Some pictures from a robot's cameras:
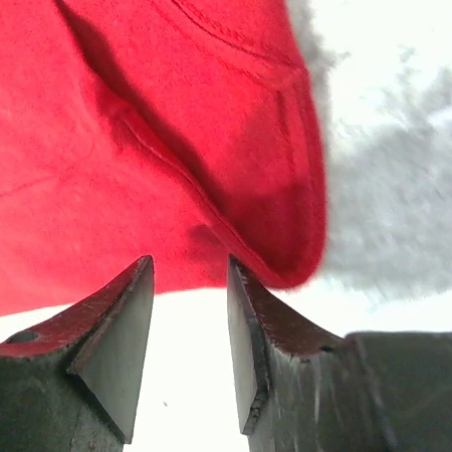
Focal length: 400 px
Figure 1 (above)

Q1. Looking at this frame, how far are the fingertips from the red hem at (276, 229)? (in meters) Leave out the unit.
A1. 0.035

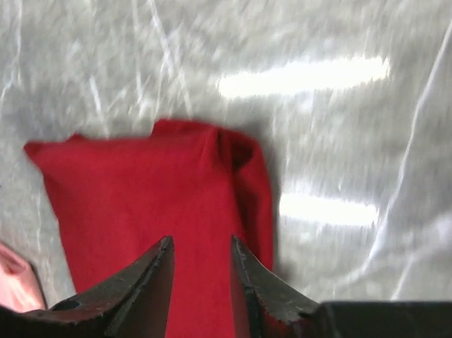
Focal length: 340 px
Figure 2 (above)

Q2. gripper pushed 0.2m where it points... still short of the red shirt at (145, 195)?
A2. No.

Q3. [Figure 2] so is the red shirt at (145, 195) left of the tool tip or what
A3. Yes.

